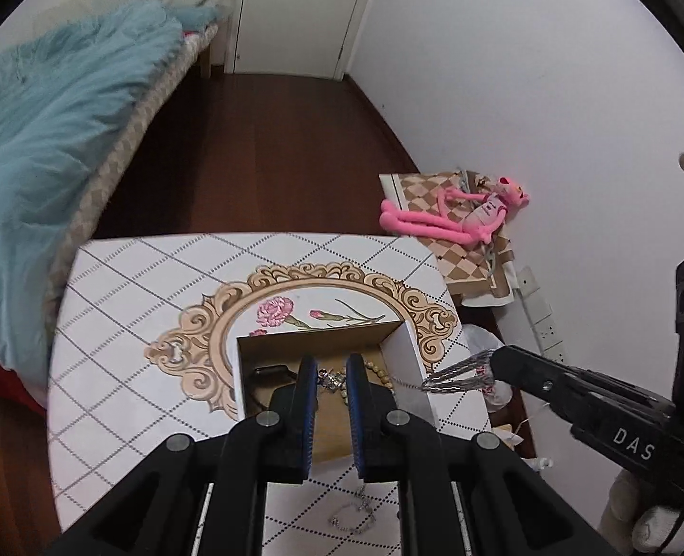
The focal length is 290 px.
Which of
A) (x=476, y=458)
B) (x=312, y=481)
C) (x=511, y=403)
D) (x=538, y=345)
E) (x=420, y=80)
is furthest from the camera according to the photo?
(x=420, y=80)

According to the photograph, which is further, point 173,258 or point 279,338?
point 173,258

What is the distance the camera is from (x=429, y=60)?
1.05 meters

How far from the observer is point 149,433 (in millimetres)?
224

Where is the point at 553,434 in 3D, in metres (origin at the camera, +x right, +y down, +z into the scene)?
(0.660, 0.474, 0.629)

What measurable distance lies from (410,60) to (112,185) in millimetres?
1462

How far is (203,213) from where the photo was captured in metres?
0.94

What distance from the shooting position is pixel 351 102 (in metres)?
1.76

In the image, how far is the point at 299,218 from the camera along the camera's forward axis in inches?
41.33

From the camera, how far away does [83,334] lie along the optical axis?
248 mm

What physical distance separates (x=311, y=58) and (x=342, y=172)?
51.85 inches

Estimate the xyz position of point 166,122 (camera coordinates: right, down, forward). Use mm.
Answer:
(-922, -841, 1190)

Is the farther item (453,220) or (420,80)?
(420,80)

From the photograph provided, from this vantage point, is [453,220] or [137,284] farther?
[453,220]

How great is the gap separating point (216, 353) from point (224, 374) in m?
0.03

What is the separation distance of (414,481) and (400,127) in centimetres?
163.2

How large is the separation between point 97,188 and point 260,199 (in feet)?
2.29

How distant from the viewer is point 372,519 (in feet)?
0.78

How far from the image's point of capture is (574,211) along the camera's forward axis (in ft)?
1.96

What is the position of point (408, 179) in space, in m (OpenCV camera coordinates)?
(0.231, -0.339, 0.957)

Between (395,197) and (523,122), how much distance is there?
0.51 m

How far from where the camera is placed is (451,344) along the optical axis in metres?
0.39

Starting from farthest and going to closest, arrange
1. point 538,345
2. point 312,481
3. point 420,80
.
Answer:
point 420,80 > point 538,345 > point 312,481
